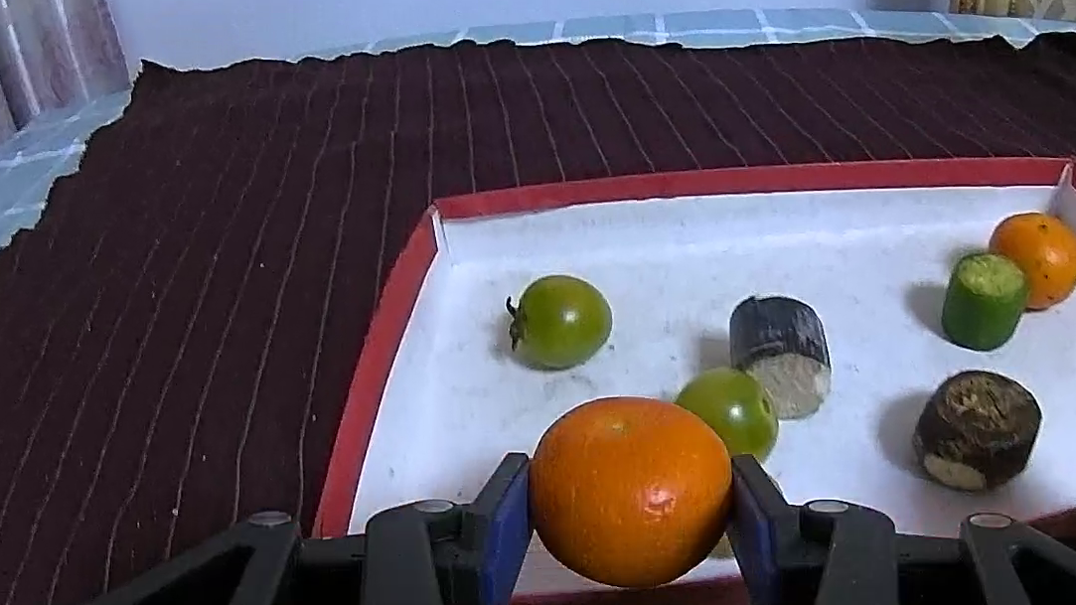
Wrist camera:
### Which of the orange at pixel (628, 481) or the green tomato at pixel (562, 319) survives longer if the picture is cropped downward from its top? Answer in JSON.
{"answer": "the orange"}

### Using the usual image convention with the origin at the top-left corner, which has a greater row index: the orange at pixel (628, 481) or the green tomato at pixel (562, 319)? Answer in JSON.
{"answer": "the orange"}

